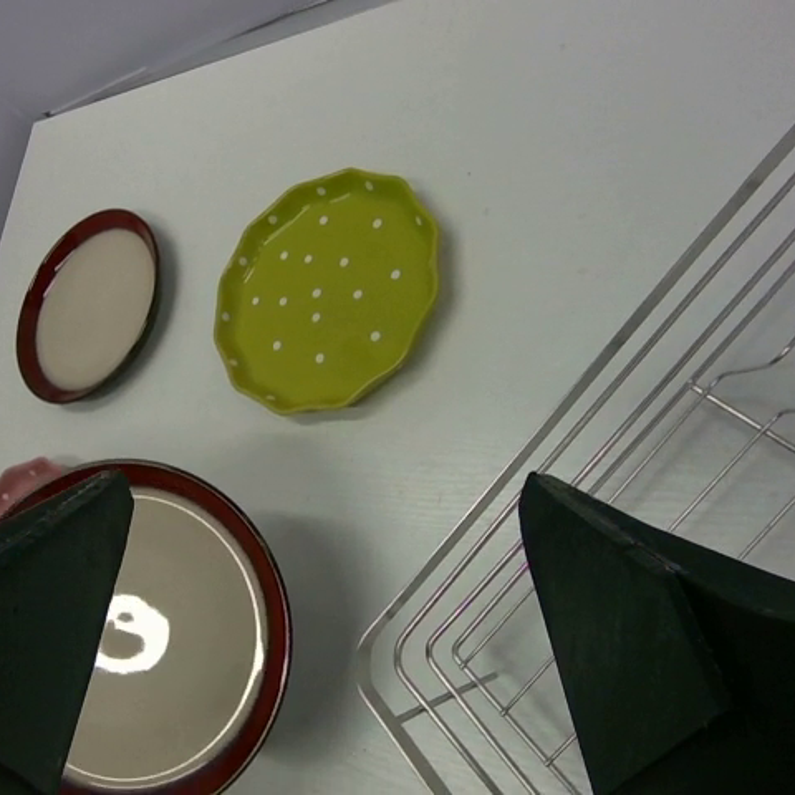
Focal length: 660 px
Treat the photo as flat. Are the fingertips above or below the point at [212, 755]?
The fingertips appear above the point at [212, 755] in the photo.

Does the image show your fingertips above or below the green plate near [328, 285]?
In the image, the fingertips are below the green plate near [328, 285].

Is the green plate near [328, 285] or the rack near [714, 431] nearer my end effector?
The closer one is the rack.

